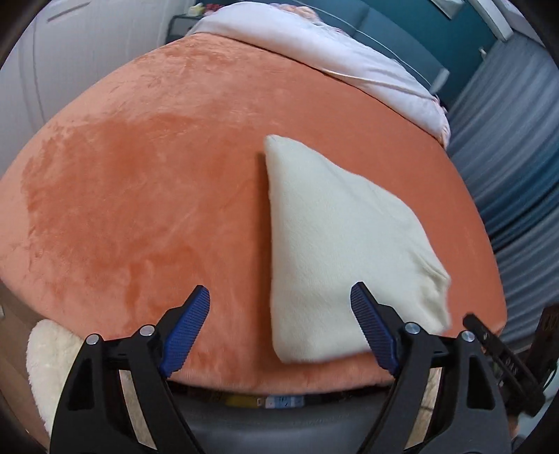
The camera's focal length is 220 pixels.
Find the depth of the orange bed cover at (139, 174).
21.2cm
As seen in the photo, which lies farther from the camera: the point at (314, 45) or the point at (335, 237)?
The point at (314, 45)
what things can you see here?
there's a bed with an orange cover, a cream piece of fabric lying on it, some white bedding at the far end, a grey curtain and dark gripper fingers.
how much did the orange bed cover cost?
i can't tell what it cost from a photo.
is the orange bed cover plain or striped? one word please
plain
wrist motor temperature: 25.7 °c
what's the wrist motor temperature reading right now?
the wrist motor is reading 25.7 °c.
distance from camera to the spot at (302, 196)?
21.0cm
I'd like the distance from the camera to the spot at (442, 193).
64.0cm
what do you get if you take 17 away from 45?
you get 28
